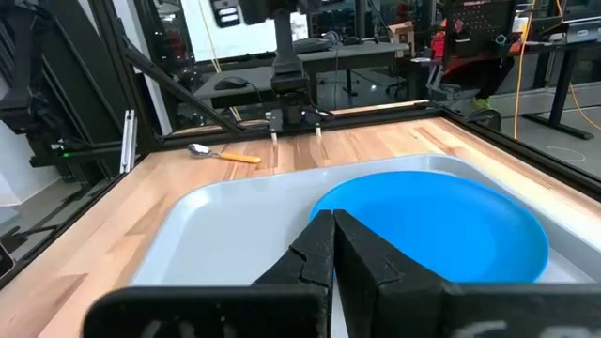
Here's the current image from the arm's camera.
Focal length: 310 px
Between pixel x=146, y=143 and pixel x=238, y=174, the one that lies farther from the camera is pixel x=146, y=143.
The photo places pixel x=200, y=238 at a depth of 38.9 cm.
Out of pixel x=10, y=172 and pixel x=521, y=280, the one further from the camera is pixel x=10, y=172.
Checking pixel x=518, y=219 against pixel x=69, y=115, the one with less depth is pixel x=518, y=219.
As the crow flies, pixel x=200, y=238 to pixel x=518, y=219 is 37.2 cm.
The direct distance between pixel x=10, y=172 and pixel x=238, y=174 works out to 300.1 cm.
